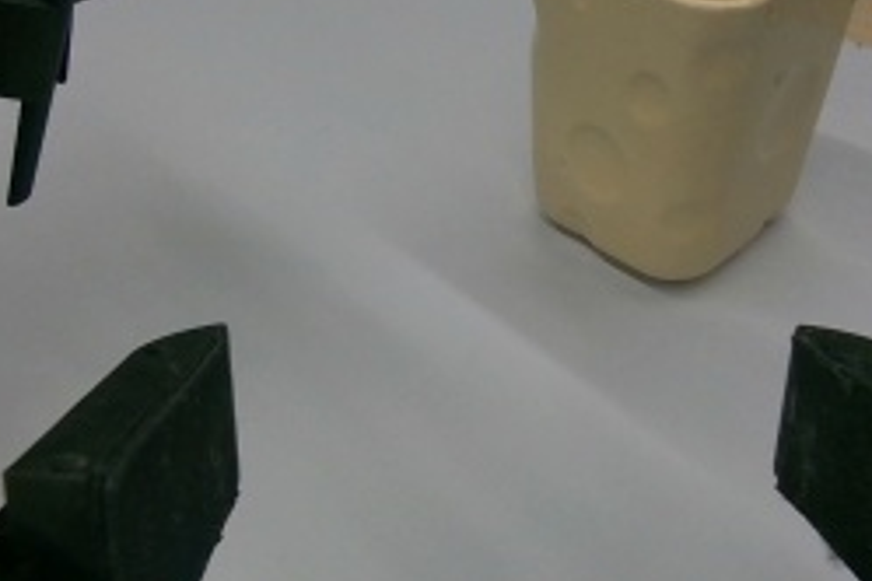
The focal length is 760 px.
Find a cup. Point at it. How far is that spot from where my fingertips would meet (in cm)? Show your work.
Where the fingertips would meet: at (500, 365), depth ≈ 11.2 cm
Cup: at (723, 96), depth ≈ 21.6 cm
Forward = object depth - fingertip depth = 21.6 - 11.2 = 10.4 cm
Right of the fingertips ≈ 7.2 cm
Down from the fingertips ≈ -7.0 cm
Total distance = sqrt(forward^2 + right^2 + down^2) = sqrt(10.4^2 + 7.2^2 + (-7.0)^2) = 14.5 cm
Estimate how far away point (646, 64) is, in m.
0.220
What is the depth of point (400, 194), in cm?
33.5
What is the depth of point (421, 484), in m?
0.234
